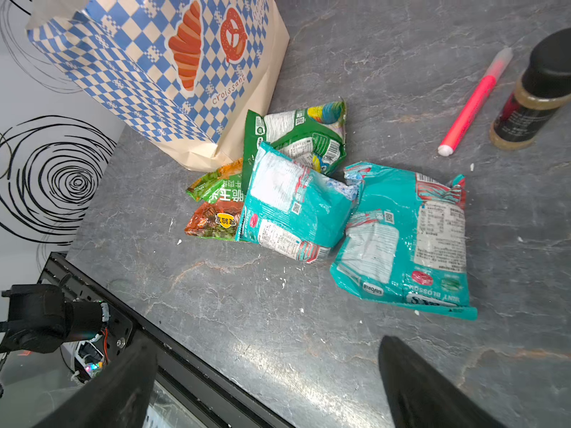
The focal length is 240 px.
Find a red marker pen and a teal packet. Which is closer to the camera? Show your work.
Red marker pen: at (503, 57), depth ≈ 27.6 cm
Teal packet: at (401, 259), depth ≈ 24.6 cm
Compare the depths: 24.6 < 27.6
Answer: teal packet
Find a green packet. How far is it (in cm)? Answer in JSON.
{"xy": [303, 132], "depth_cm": 31.5}
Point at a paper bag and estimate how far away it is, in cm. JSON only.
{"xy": [180, 64], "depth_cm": 24.8}
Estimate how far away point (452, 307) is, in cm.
22.0
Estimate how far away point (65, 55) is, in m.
0.25
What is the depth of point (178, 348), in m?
0.37
